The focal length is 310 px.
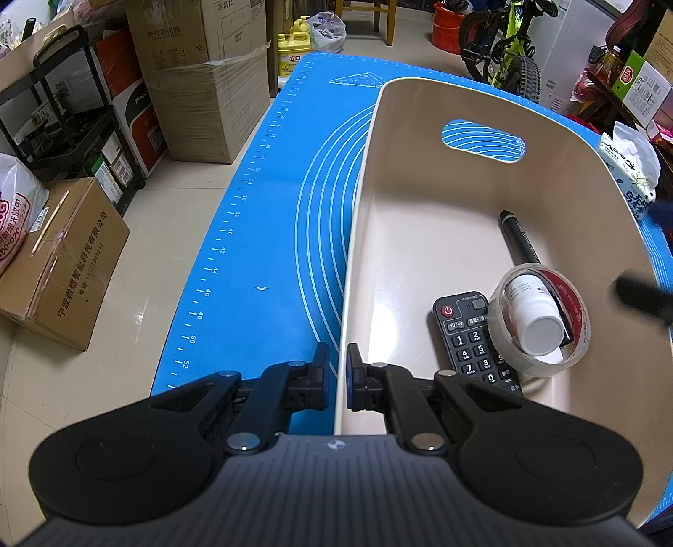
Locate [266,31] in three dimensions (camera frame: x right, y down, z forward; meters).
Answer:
(-0.270, -0.891, 0.870)

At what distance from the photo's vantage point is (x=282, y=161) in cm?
30.8

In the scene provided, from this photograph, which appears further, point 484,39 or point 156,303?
point 484,39

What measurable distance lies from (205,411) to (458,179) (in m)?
0.28

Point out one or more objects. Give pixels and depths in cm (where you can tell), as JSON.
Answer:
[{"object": "tissue pack", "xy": [629, 177]}, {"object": "tape roll", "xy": [578, 333], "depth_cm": 18.4}, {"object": "white bottle", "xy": [533, 314], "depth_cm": 18.3}, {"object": "beige bin", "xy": [358, 236]}, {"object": "blue mat", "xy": [269, 236], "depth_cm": 26.2}, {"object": "black marker", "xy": [515, 238], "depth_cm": 26.6}]

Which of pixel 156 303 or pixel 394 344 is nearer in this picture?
pixel 394 344

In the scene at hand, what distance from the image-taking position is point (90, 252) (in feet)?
2.02

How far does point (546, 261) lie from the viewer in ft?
0.86

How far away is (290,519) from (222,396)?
44mm

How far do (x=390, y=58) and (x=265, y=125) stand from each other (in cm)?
154.9

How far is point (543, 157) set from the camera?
0.23 m

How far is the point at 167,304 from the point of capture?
2.307ft

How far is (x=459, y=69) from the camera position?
1.46 m

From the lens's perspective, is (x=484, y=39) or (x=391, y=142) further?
(x=484, y=39)

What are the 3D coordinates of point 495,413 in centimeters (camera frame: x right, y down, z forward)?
(3.6, 3.2, 6.2)

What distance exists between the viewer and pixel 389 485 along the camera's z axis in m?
0.04

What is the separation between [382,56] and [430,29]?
3.104 ft

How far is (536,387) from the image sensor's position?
20.3cm
